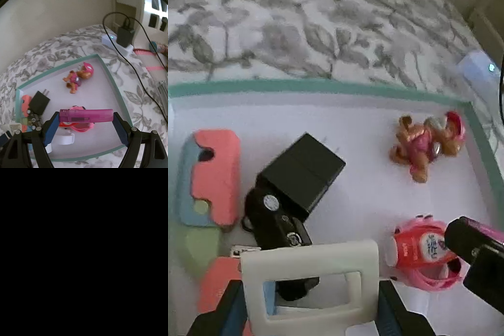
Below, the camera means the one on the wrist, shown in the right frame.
The black charger seen at (304, 172) less wide than 5 centimeters?
=> yes
Can you see whether the black charger seen at (304, 172) or the shallow teal-rimmed white tray seen at (309, 88) is farther from the camera?
=> the shallow teal-rimmed white tray
how far the shallow teal-rimmed white tray seen at (309, 88) from the black charger seen at (304, 172)
A rough figure will do.
=> 8 centimeters
